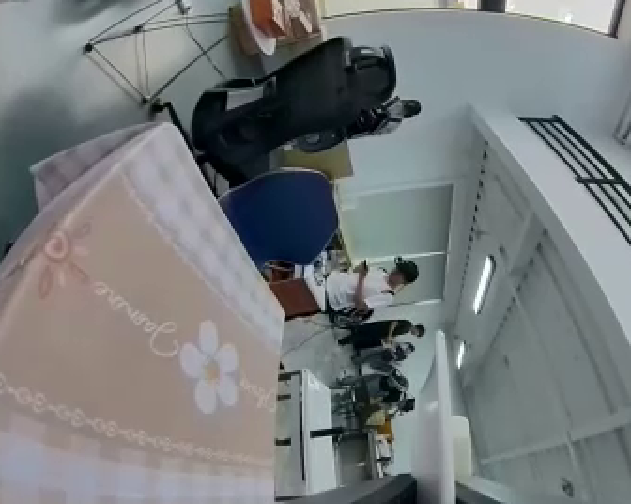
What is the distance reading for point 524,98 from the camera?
300.7 cm

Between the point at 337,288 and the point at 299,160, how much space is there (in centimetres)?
234.9

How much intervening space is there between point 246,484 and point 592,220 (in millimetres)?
2551

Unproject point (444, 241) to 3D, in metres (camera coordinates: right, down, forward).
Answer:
(2.318, -0.278, 4.949)

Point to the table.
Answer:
(113, 367)

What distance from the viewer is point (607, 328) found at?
3.457 feet

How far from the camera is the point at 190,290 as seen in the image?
0.54m

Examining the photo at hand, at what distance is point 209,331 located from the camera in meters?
0.56

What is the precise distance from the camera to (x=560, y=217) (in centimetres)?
162.0

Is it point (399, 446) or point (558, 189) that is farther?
point (399, 446)

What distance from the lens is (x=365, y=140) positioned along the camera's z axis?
3.86m

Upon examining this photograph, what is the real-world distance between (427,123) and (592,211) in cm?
246.2

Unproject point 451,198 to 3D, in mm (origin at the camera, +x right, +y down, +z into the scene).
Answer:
(2104, -959, 4306)

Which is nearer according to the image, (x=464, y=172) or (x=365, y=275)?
(x=365, y=275)

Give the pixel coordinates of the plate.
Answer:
(434,424)

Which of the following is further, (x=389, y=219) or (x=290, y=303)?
(x=389, y=219)

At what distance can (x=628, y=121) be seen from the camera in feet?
7.90

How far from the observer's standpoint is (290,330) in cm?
339.8

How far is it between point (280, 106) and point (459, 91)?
307.1 cm
